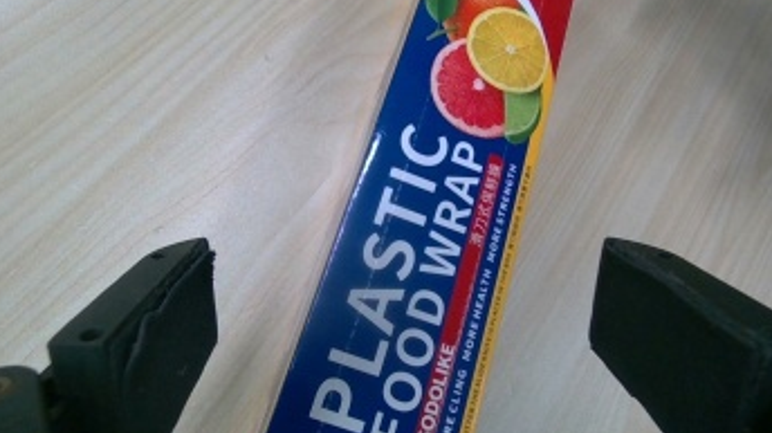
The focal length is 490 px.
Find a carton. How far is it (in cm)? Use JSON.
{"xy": [373, 425], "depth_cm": 12.4}
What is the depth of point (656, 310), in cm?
8.1
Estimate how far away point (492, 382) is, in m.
0.183
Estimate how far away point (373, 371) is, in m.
0.127
